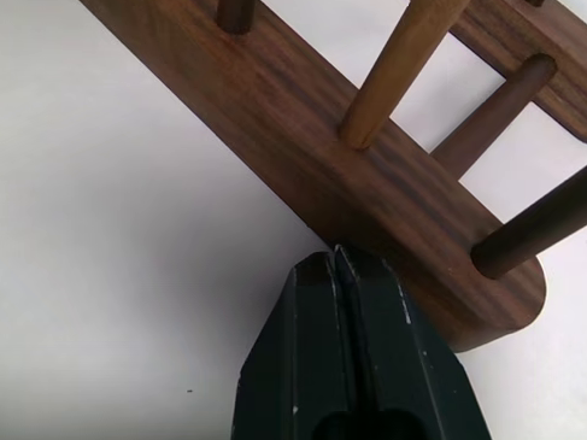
how much further back is the surface at (506, 135) compared to the surface at (16, 391)
I need it in cm. Round it. Tell me briefly.
Roughly 8cm farther from the camera.

Find the distance between the surface at (498, 322) and the surface at (506, 135). I need it in cm. Round it. Tell me briefly.
roughly 9cm

Is the surface at (144, 368) nearer than 20cm to the camera or not? True or false?
True

If I drew a straight line from the surface at (264, 281) to the surface at (3, 180), how long would it be? I need it in cm. Round it. Tell me briefly.
Around 6cm.

